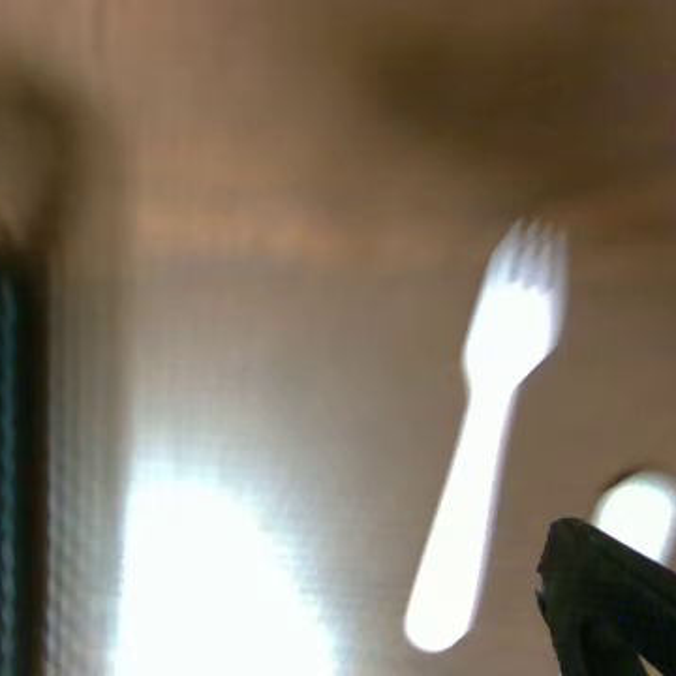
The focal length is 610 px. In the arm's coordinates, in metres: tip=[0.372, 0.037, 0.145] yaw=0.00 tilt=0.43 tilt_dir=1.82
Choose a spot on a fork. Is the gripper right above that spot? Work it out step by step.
Fork: pixel (522, 297)
Spot straight below the gripper: (294, 418)
Offset right in the picture ~ 0.087 m
Offset up in the picture ~ 0.049 m
Picture right, in the arm's axes = (cos(yaw), sin(yaw)) = (cos(0.00), sin(0.00)) = (1.000, 0.000)
Picture up, in the arm's axes = (-sin(yaw), cos(yaw)) = (0.000, 1.000)
Move = offset right * picture right + offset up * picture up = 0.087 * (1.000, 0.000) + 0.049 * (0.000, 1.000) = (0.087, 0.049) m
Goal = tip + move = (0.372, 0.037) + (0.087, 0.049) = (0.459, 0.086) m
Distance to move = sqrt(0.087**2 + 0.049**2) = 0.100 m
Lined up (within 0.02 m)? 0.100 >= 0.02, so no
